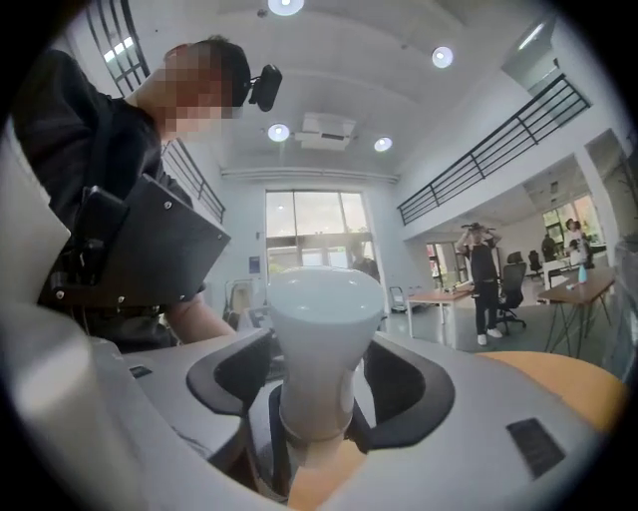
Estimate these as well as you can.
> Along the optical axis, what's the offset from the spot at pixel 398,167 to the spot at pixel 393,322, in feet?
That's about -5.4 feet.
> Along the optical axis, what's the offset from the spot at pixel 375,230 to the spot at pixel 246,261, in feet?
That's about -3.3 feet.
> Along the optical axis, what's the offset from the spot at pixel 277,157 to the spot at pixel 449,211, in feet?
That's about -3.9 feet.
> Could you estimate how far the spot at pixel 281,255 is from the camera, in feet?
Around 15.7 feet.
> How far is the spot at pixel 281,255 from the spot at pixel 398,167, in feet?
I get 19.3 feet.
